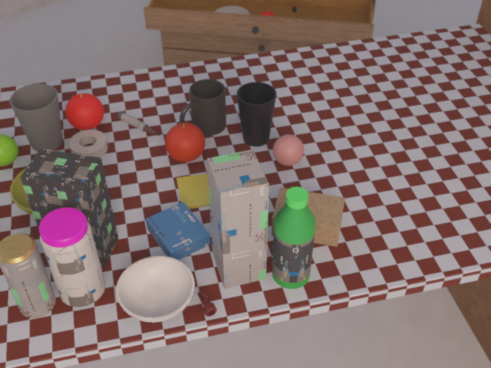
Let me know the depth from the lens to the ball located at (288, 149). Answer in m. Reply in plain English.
From where the picture was taken, the ball located at (288, 149) is about 1.11 m away.
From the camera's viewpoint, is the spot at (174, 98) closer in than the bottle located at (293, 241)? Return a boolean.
false
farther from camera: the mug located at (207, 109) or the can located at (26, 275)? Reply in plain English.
Of the two, the mug located at (207, 109) and the can located at (26, 275), the farther is the mug.
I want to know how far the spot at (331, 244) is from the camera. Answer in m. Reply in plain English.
From where the picture was taken, the spot at (331, 244) is about 1.01 m away.
